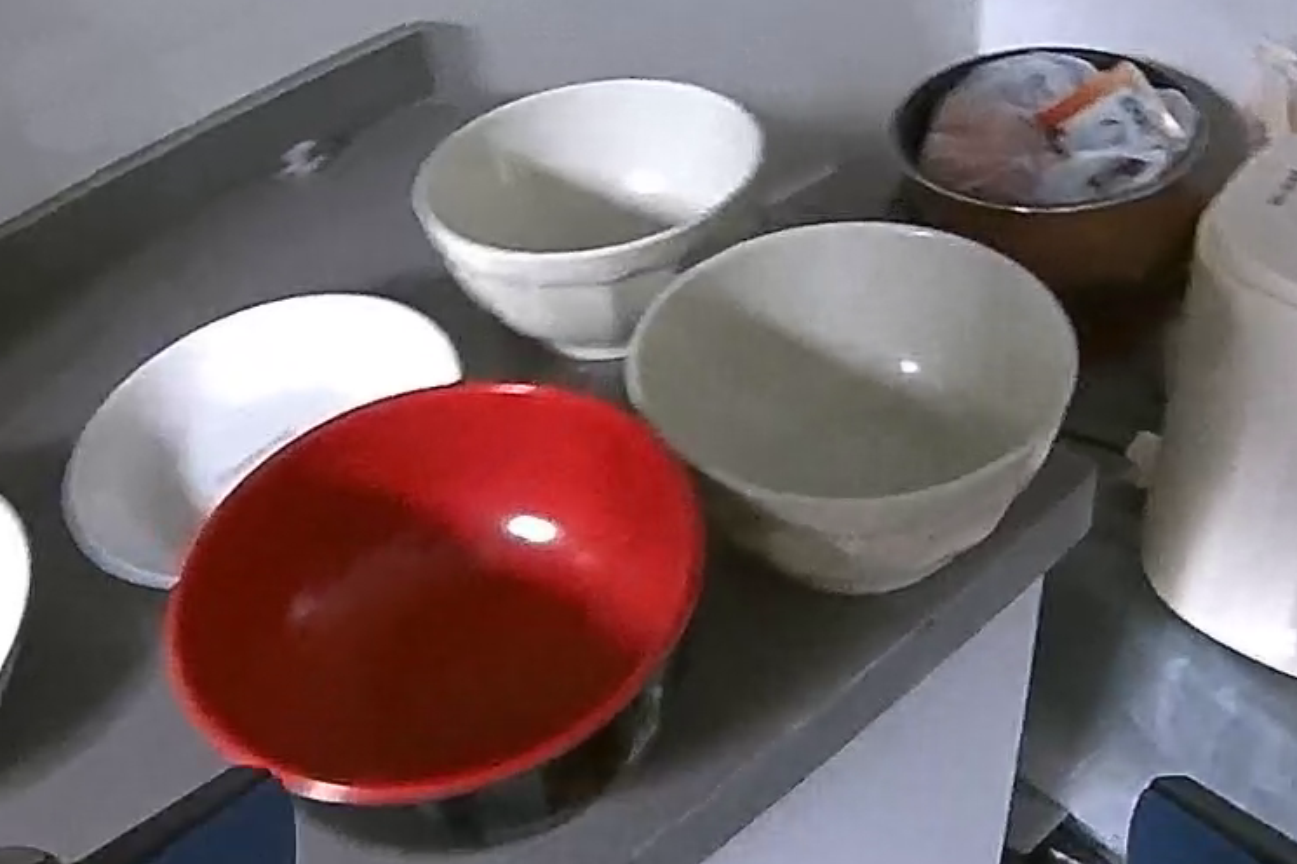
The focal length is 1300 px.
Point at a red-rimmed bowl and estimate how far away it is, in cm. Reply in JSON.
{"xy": [443, 587], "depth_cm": 44.1}
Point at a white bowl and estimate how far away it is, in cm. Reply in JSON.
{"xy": [859, 392], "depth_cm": 50.7}
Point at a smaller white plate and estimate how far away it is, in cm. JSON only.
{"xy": [220, 399], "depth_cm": 55.5}
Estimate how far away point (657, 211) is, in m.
0.611
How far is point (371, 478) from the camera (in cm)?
43.8
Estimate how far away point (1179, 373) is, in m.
0.670
